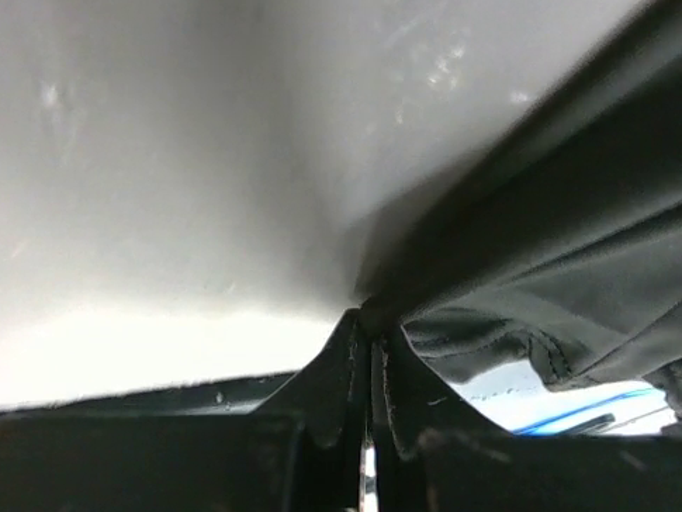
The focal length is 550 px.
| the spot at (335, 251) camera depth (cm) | 11.7 |
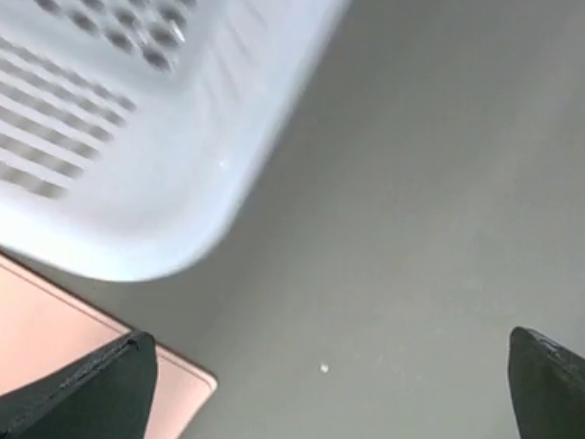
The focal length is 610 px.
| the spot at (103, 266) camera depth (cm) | 19.5 |
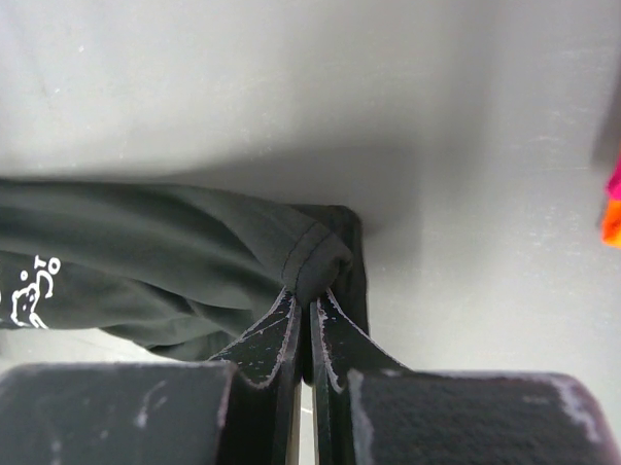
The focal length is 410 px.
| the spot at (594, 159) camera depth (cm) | 14.3 |
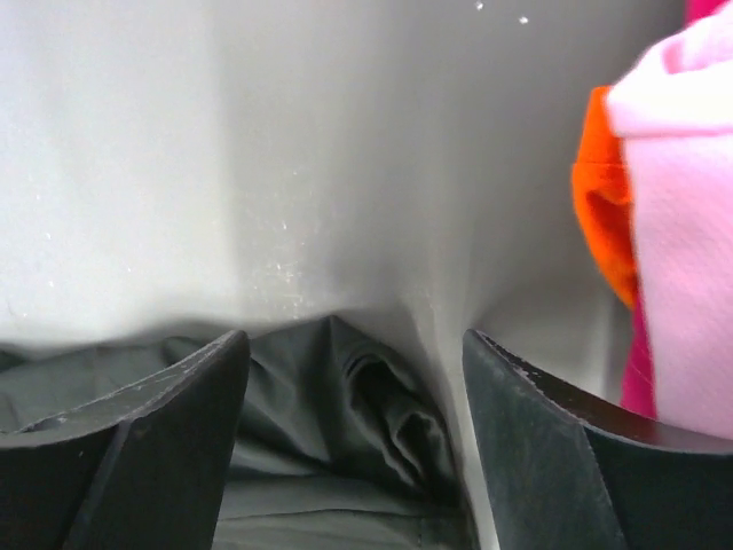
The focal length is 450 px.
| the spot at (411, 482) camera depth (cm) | 16.3 |
